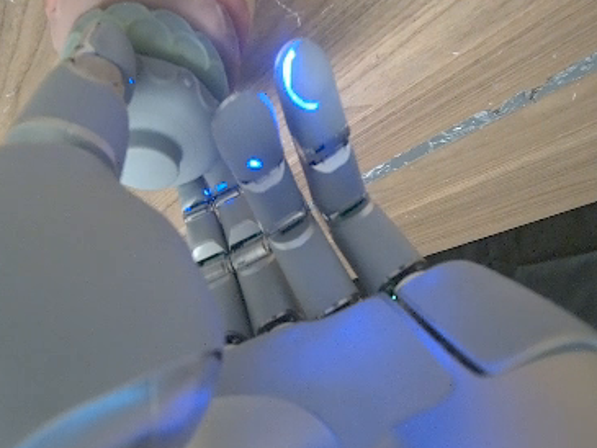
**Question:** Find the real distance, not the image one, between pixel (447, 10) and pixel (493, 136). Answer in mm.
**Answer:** I'd say 141mm.

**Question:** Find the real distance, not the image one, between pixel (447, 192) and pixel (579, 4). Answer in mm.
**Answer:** I'd say 195mm.

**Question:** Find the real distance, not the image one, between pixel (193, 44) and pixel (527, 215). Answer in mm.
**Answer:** I'd say 462mm.

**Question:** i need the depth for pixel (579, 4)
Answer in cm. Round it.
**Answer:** About 22cm from the camera.

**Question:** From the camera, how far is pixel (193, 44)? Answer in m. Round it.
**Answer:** About 0.13m.

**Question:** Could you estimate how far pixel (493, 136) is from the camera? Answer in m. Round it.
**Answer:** Estimated at 0.32m.

